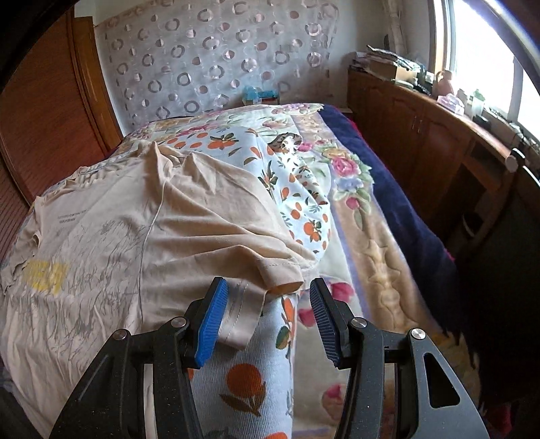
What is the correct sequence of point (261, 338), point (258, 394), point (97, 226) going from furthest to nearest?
point (97, 226)
point (261, 338)
point (258, 394)

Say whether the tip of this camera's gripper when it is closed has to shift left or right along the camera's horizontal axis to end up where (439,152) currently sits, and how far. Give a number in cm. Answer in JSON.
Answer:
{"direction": "right", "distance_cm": 87.9}

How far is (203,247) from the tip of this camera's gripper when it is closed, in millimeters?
58

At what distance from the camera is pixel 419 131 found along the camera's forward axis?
87.8cm

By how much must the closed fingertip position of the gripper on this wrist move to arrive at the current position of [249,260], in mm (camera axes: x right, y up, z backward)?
(-13, 17, -4)

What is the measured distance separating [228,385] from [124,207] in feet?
0.69

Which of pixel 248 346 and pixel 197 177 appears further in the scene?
pixel 197 177

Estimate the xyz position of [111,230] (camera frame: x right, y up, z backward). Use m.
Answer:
(-0.165, -0.001, -0.174)

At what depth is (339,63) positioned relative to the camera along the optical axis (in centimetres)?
140.3

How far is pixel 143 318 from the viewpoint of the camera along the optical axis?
0.11 m

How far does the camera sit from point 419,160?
942mm

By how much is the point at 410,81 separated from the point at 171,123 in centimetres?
166.3

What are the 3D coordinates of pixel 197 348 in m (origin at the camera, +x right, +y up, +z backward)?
(-0.025, -0.041, -0.063)

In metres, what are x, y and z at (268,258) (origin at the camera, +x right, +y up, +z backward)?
(0.000, -0.018, -0.132)

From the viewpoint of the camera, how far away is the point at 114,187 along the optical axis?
0.23 metres

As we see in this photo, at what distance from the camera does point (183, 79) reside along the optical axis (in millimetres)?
1454

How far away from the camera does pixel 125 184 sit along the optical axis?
0.23m

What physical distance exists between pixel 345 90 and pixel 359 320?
2170 millimetres

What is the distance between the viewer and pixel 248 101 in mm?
1562

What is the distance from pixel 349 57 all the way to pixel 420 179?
1.36 metres

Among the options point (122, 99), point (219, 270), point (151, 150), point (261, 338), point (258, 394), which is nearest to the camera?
point (258, 394)

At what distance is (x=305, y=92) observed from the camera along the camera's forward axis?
5.364ft

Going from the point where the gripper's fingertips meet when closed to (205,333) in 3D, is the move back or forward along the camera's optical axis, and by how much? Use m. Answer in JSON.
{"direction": "back", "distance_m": 0.058}

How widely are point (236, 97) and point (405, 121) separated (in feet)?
4.76

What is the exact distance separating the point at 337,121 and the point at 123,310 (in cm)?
113.9

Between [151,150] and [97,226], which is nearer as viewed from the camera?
[97,226]

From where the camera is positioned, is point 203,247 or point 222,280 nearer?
point 222,280
